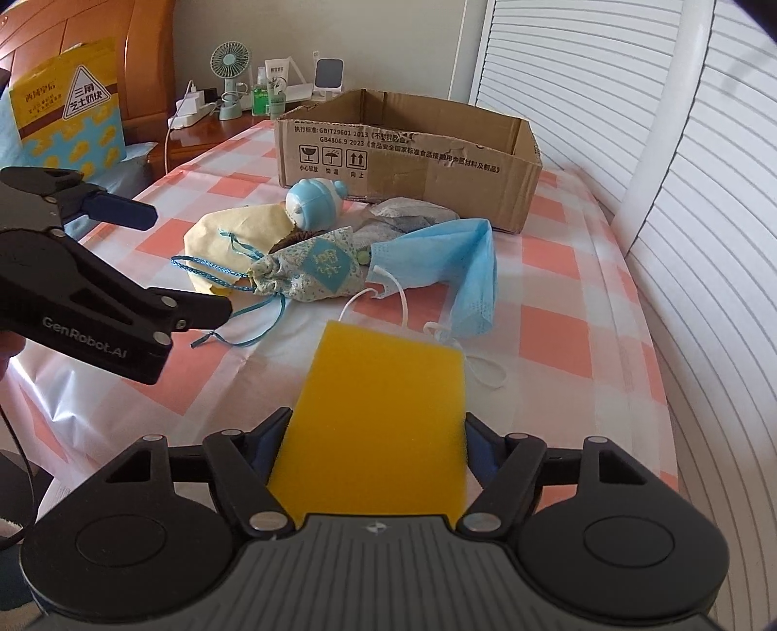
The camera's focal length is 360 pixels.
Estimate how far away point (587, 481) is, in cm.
7.0
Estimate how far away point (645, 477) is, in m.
0.07
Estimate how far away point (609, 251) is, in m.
0.32
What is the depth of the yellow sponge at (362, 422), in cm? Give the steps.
Physical size ≈ 6.4 cm
Opposite edges: (289, 423), (464, 422)
Size in the image = sqrt((464 - 289)^2 + (423 - 422)^2) = 175 px
Distance from the camera = focal length * physical size / size in the image = 360 * 6.4 / 175 = 13.2 cm
